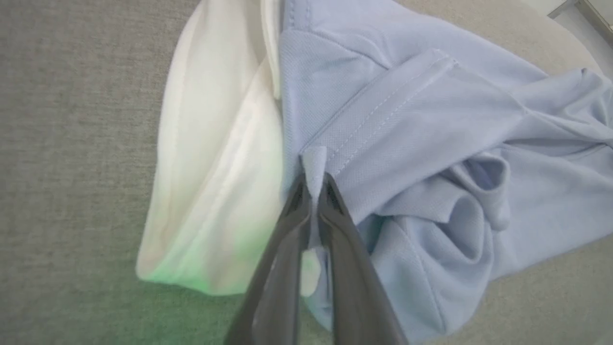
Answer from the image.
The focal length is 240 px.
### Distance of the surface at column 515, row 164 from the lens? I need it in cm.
14.9 cm.

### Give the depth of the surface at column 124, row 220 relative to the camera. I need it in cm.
8.8 cm.

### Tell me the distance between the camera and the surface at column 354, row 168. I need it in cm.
10.5 cm.

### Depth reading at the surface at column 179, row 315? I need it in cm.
8.7 cm.

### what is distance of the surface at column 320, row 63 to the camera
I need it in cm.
11.1 cm.

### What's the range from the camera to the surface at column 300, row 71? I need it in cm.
10.6 cm.

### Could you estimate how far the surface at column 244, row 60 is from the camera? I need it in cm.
11.1 cm.

